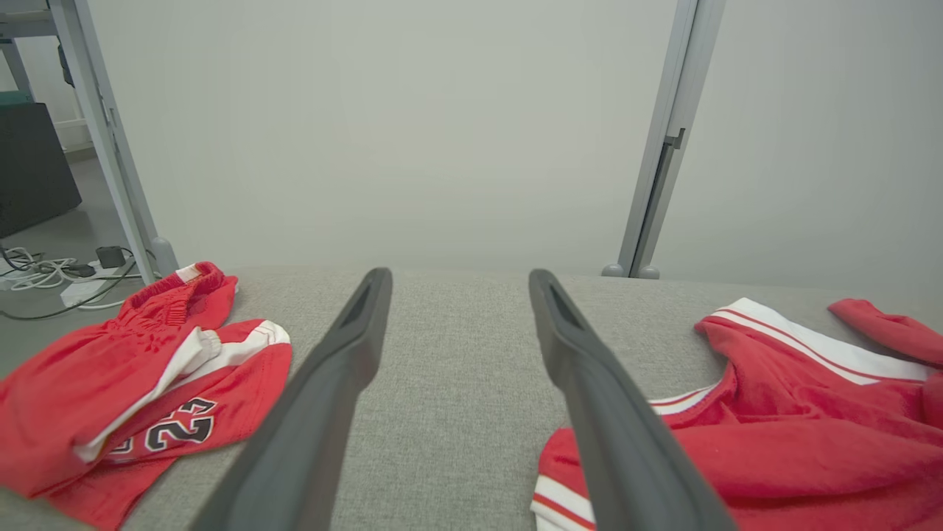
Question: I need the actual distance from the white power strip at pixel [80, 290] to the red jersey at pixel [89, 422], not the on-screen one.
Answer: 118.7 centimeters

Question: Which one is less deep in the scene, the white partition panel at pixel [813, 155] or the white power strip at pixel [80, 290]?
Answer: the white partition panel

